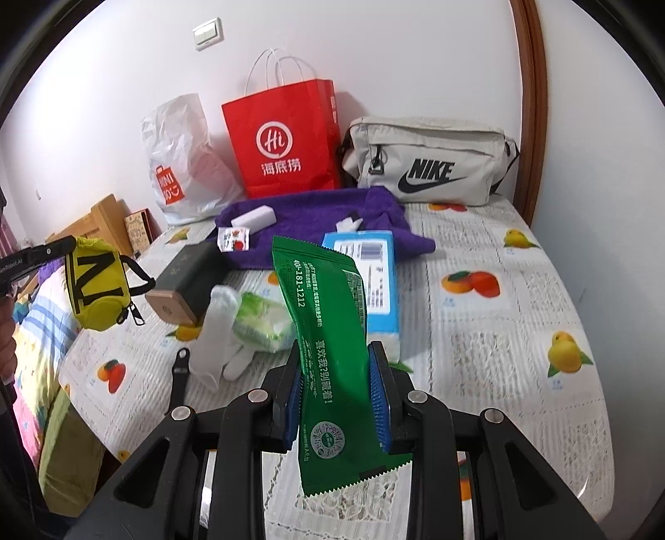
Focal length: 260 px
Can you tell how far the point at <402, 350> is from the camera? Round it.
Somewhere near 26 cm.
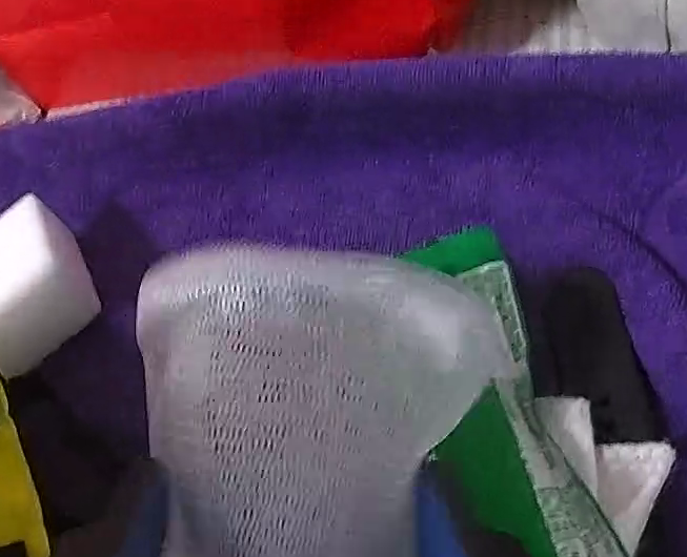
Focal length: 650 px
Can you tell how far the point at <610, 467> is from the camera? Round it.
Somewhere near 13 cm.
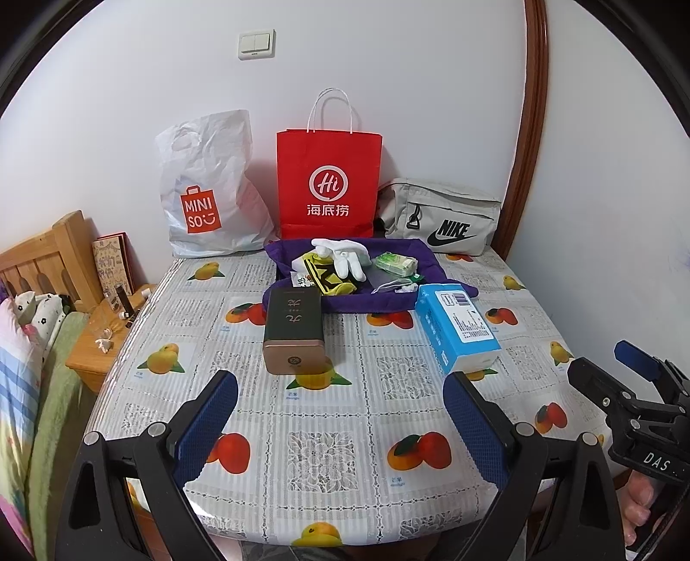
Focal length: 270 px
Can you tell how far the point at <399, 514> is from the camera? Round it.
Somewhere near 22 cm.
